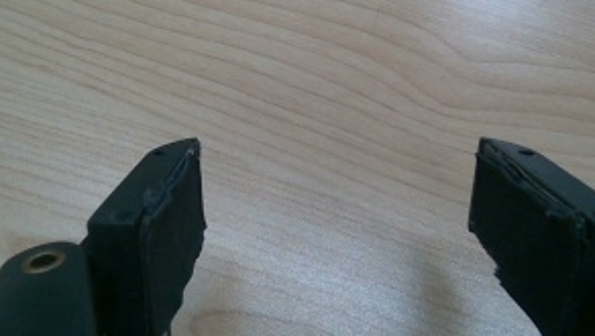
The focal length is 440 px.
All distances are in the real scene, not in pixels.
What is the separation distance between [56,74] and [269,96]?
0.079m

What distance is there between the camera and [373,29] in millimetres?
168

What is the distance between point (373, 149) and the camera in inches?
5.54

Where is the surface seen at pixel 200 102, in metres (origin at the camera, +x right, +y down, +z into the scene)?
(-0.033, -0.022, 0.151)

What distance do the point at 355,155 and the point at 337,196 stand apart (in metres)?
0.016

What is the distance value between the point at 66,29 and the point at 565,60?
0.625 feet

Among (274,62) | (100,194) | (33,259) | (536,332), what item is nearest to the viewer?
(33,259)

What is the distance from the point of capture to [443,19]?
171mm

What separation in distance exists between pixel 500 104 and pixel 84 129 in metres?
0.140

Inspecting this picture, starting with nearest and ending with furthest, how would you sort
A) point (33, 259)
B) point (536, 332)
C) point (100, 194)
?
point (33, 259) < point (536, 332) < point (100, 194)

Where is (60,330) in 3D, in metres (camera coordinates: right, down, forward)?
(-0.028, 0.019, 0.052)

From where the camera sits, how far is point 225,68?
0.520 feet

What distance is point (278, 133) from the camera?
0.144 metres

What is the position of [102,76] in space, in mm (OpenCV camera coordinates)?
(-70, -33, 157)

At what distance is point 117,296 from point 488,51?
0.150 m

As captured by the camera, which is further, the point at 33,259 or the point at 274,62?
the point at 274,62

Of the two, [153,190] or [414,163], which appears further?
[414,163]

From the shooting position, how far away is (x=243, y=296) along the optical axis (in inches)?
4.64

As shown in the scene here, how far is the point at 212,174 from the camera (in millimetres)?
136

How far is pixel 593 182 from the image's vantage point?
0.440ft

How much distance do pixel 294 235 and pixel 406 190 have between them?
0.036m

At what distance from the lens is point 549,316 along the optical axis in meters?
0.073

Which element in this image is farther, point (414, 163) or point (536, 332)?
point (414, 163)
